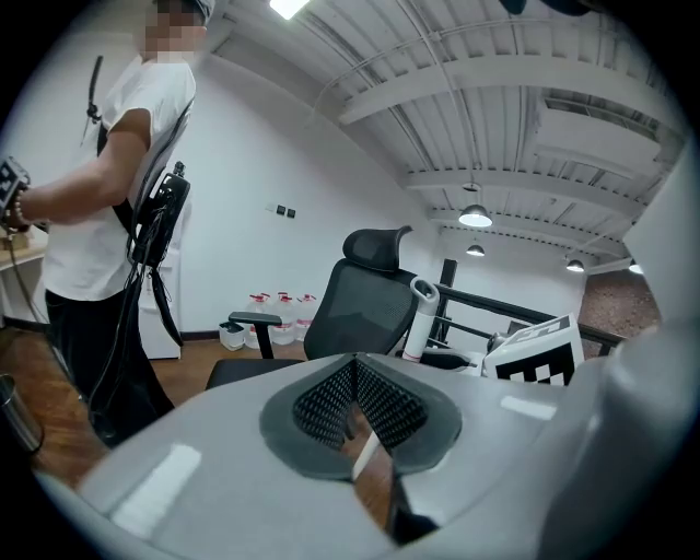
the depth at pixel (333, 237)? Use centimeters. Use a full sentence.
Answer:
Pixel (333, 237) lies at roughly 198.8 cm from the camera.
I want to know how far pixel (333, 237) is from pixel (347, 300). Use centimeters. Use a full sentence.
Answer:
Pixel (347, 300) lies at a distance from pixel (333, 237) of about 149.6 cm.
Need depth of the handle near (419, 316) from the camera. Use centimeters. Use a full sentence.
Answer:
The distance from the camera to the handle near (419, 316) is 18.3 cm.
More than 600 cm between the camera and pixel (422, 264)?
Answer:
Nope.
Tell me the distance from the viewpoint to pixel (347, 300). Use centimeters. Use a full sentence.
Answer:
The distance from the camera to pixel (347, 300) is 61.8 cm.
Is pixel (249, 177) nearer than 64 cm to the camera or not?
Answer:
Nope.
